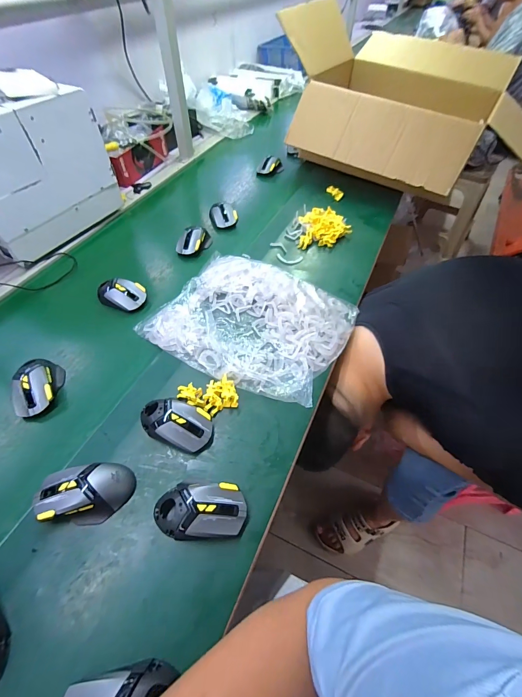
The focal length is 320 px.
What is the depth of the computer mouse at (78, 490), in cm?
42.6
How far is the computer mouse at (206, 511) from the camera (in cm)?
41.9
